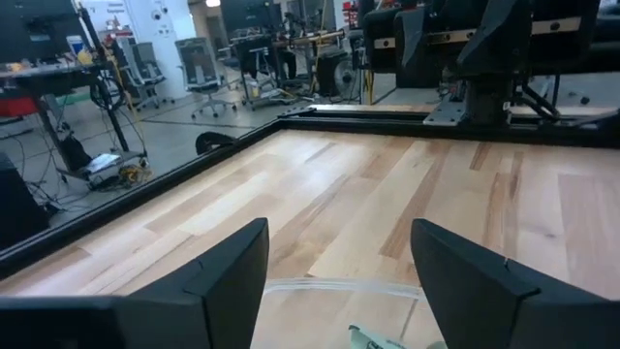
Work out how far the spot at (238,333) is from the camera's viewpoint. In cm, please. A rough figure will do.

The depth is 8 centimeters.

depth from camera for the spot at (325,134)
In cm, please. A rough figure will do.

The spot at (325,134) sits about 58 centimeters away.

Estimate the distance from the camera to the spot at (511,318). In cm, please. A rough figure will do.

That's 6 centimeters.

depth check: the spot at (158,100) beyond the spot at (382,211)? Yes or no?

yes

